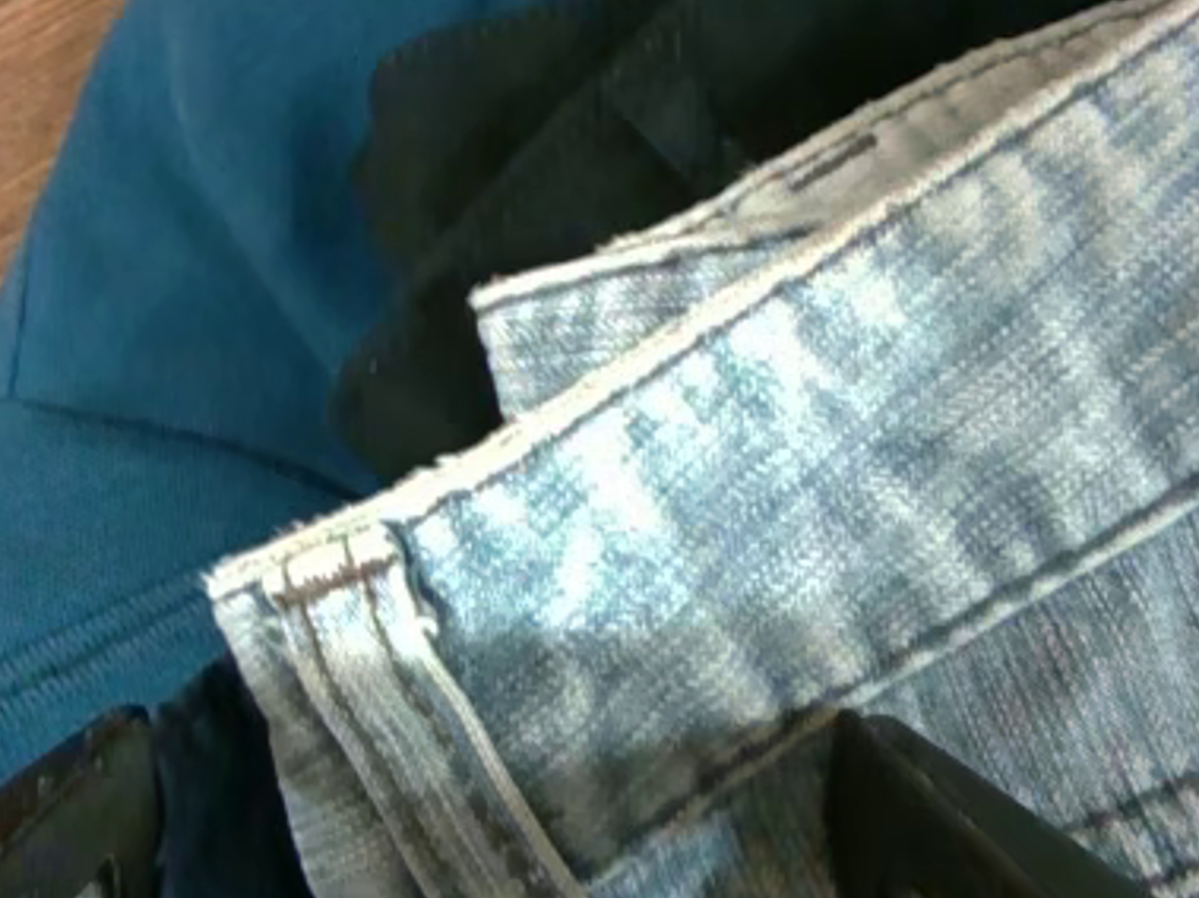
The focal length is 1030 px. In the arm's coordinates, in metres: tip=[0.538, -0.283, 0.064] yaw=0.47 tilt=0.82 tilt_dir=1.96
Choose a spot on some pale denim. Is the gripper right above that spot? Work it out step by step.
Pale denim: pixel (1051, 479)
Spot straight below the gripper: (516, 758)
Error right in the picture ≈ 0.047 m
Error up in the picture ≈ 0.024 m
Picture right, in the arm's axes = (cos(yaw), sin(yaw)) = (cos(0.47), sin(0.47)) = (0.892, 0.453)
Picture up, in the arm's axes = (-sin(yaw), cos(yaw)) = (-0.453, 0.892)
Move = error right × picture right + error up × picture up = 0.047 × (0.892, 0.453) + 0.024 × (-0.453, 0.892) = (0.031, 0.043) m
Goal = tip + move = (0.538, -0.283) + (0.031, 0.043) = (0.569, -0.240) m
Distance to move = √(0.031² + 0.043²) = 0.053 m
Lined up (within 0.02 m)? 0.053 ≥ 0.02, so no
